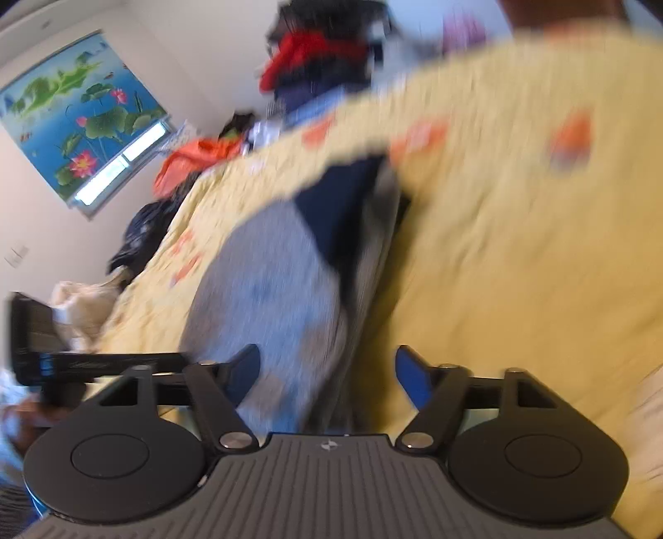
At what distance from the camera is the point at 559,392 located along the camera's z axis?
0.104 m

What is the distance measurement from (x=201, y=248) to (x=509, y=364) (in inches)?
21.16

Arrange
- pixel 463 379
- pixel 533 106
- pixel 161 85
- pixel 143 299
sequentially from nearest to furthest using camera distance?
pixel 463 379 → pixel 533 106 → pixel 143 299 → pixel 161 85

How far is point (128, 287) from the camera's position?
0.687 meters

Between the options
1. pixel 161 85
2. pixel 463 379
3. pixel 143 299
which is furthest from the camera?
pixel 161 85

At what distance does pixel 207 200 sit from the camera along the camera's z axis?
736mm

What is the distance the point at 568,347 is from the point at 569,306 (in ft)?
0.079

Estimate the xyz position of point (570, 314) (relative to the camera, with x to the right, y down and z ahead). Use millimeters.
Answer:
(124, 19, 122)

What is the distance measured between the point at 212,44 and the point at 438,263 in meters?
2.920

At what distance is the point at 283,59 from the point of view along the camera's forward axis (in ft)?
4.654

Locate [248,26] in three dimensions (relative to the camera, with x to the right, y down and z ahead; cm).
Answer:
(-64.4, -201.5, 180.5)

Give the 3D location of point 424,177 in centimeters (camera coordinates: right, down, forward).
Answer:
(9.4, -9.7, 28.1)

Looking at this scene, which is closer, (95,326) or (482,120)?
(482,120)

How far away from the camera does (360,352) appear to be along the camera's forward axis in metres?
0.190

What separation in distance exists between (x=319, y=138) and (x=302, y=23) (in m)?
1.424

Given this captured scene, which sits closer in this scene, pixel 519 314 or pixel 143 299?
pixel 519 314

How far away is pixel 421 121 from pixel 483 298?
1.050ft

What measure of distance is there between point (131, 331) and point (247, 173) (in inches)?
17.20

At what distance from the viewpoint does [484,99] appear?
1.062ft

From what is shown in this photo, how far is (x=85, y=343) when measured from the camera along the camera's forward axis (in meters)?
0.642

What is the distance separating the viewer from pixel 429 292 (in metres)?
0.191

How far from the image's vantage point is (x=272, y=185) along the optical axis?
0.547 m

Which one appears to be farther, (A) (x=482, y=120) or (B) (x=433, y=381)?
(A) (x=482, y=120)
